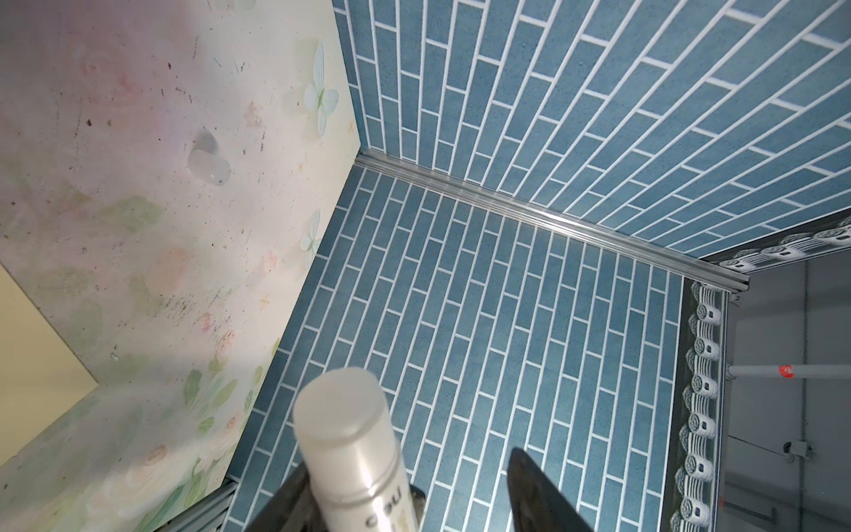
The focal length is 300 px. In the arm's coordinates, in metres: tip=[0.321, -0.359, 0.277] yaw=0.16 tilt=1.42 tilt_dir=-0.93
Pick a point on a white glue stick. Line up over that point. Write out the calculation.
White glue stick: at (341, 414)
Where the gripper would land: left of the image
Offset right in the image: about 0.016 m
Offset up in the image: about 0.024 m
Image right, in the arm's axes = (cos(yaw), sin(yaw)) = (cos(0.16), sin(0.16)) = (0.987, 0.159)
Image up, in the arm's axes = (-sin(yaw), cos(yaw)) = (-0.159, 0.987)
Move = offset right * image right + offset up * image up = 0.016 * (0.987, 0.159) + 0.024 * (-0.159, 0.987) = (0.012, 0.026) m
New position = tip + move = (0.321, -0.359) + (0.012, 0.026) = (0.333, -0.333) m
Distance to move = sqrt(0.012^2 + 0.026^2) = 0.029 m
Already lined up (within 0.02 m)? 0.029 >= 0.02, so no
